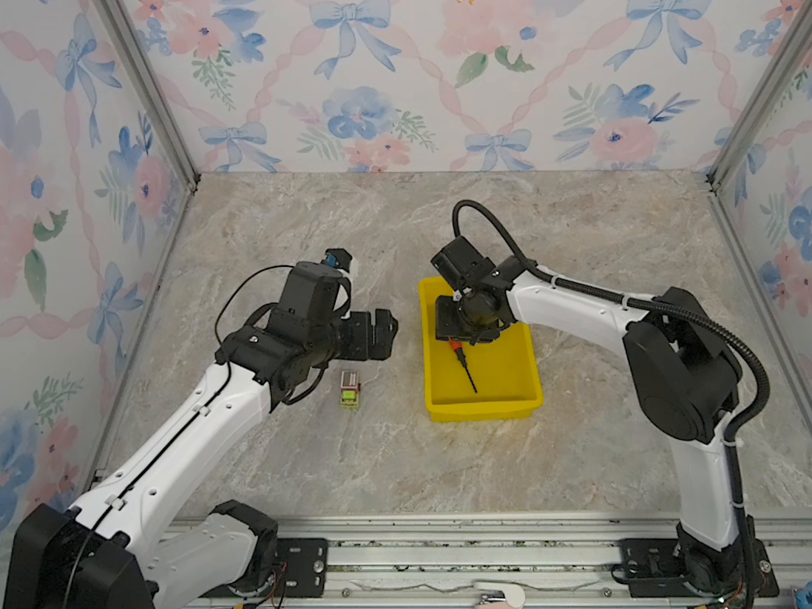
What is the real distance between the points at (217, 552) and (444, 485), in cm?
35.1
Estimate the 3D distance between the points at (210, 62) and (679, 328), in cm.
92.0
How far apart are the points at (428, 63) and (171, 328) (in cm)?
68.0
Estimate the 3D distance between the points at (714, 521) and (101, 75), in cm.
109.8
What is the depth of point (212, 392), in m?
0.518
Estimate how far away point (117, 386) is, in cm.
97.5
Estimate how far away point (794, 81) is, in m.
1.014
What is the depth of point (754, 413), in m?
0.519
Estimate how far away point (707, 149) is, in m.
1.209
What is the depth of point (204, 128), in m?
1.165
